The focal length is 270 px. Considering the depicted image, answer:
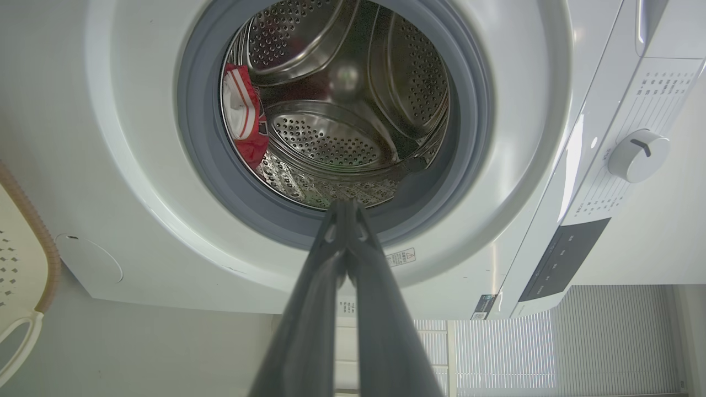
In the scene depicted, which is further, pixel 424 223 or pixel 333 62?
pixel 333 62

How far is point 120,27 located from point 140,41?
20 millimetres

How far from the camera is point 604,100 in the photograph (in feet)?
0.85

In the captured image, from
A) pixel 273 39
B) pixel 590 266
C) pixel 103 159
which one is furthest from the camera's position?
pixel 273 39

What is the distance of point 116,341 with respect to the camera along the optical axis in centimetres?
55.2

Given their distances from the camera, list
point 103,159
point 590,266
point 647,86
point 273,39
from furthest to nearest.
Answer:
point 273,39 > point 590,266 > point 103,159 > point 647,86

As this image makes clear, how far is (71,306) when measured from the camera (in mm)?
460

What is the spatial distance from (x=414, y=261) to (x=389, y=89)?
415mm

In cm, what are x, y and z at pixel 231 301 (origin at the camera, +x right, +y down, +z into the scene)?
(-19.5, 18.0, 44.0)

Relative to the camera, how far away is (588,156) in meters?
0.29

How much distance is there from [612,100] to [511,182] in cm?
12.3

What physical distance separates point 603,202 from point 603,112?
0.12 meters

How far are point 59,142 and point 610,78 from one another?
0.59m

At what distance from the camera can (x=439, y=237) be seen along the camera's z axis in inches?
14.74

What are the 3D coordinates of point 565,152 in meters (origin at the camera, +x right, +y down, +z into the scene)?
(0.232, -0.042, 0.290)

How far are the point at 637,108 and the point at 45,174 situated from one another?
68.4 centimetres

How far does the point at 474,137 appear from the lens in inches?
11.56

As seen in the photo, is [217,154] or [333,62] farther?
[333,62]

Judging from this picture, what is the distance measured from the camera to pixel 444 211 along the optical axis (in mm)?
349

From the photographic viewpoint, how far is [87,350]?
19.21 inches

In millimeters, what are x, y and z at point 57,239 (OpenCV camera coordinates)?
(-442, 72, 389)

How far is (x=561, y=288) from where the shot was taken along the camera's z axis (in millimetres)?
411
